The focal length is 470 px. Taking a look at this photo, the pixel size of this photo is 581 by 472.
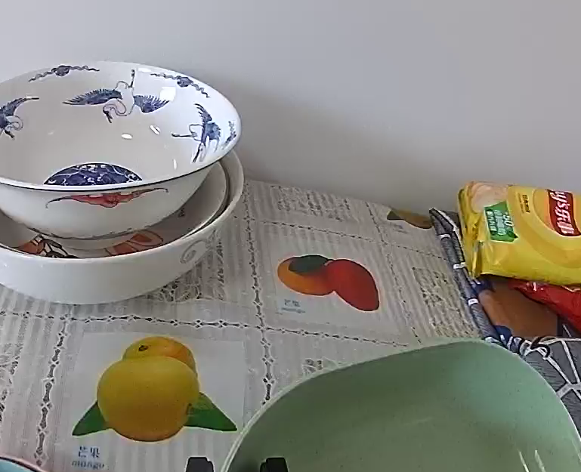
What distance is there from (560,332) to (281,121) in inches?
13.34

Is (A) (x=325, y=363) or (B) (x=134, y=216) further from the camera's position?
(A) (x=325, y=363)

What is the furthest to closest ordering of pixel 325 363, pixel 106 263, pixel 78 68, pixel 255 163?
1. pixel 255 163
2. pixel 78 68
3. pixel 325 363
4. pixel 106 263

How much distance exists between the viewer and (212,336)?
27.8cm

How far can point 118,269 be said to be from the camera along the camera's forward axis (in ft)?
0.739

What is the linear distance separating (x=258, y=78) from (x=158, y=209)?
0.632ft

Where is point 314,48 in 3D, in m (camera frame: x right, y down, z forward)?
(0.024, -0.164, 0.381)

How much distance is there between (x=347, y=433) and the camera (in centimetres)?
13.5

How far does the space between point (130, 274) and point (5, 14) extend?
262 millimetres

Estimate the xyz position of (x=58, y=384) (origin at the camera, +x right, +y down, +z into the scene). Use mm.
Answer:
(-126, 77, 221)

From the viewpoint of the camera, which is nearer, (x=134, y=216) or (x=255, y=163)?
(x=134, y=216)

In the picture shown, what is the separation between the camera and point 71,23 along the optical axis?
1.051 ft

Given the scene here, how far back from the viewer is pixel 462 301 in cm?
39.7

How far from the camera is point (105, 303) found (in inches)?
9.95

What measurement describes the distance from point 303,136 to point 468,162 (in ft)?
0.606

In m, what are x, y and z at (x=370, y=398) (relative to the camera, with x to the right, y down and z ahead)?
(0.026, 0.050, 0.139)

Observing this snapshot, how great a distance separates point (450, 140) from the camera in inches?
18.11

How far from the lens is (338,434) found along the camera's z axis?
13.4 centimetres

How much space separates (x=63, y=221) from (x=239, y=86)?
0.722 feet

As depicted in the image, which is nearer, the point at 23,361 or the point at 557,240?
the point at 23,361

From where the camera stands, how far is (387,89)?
0.415m

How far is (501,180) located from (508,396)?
403 millimetres

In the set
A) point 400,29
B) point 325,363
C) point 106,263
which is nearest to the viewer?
point 106,263
